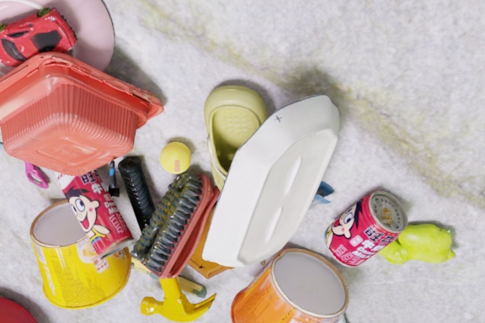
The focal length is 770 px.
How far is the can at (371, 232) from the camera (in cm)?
99.0
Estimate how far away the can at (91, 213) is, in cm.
102.5
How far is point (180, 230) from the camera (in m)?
0.989
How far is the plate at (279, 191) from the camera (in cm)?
91.0
